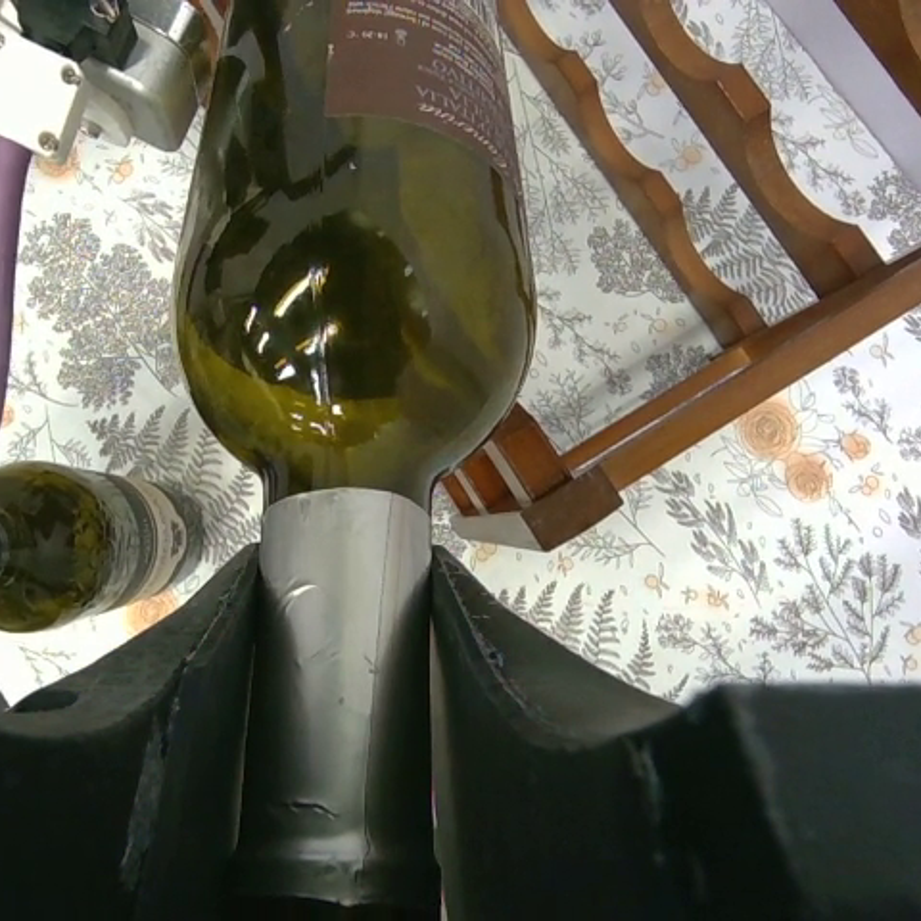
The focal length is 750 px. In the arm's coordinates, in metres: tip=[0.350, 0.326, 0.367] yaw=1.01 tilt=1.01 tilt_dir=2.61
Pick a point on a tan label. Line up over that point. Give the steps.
Tan label: pixel (421, 62)
Going straight down, the gripper lands at: (340, 566)
Error right in the image ≈ 0.017 m
Error up in the image ≈ 0.097 m
Image right, in the arm's axes = (cos(yaw), sin(yaw)) = (cos(1.01), sin(1.01)) = (0.532, 0.847)
Image up, in the arm's axes = (-sin(yaw), cos(yaw)) = (-0.847, 0.532)
Move = error right × image right + error up × image up = 0.017 × (0.532, 0.847) + 0.097 × (-0.847, 0.532) = (-0.073, 0.066) m
Goal = tip + move = (0.350, 0.326) + (-0.073, 0.066) = (0.277, 0.392) m
Length of the move = √((-0.073)² + 0.066²) = 0.098 m
Lined up to begin with (within 0.02 m)? 0.098 ≥ 0.02, so no
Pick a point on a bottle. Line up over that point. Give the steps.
Bottle: pixel (48, 545)
Going straight down, the gripper lands at: (340, 566)
Error right in the image ≈ -0.124 m
Error up in the image ≈ 0.011 m
Image right, in the arm's axes = (cos(yaw), sin(yaw)) = (cos(1.01), sin(1.01)) = (0.532, 0.847)
Image up, in the arm's axes = (-sin(yaw), cos(yaw)) = (-0.847, 0.532)
Move = error right × image right + error up × image up = -0.124 × (0.532, 0.847) + 0.011 × (-0.847, 0.532) = (-0.075, -0.099) m
Goal = tip + move = (0.350, 0.326) + (-0.075, -0.099) = (0.275, 0.227) m
Length of the move = √((-0.075)² + (-0.099)²) = 0.124 m
Lined up to begin with (within 0.02 m)? 0.124 ≥ 0.02, so no
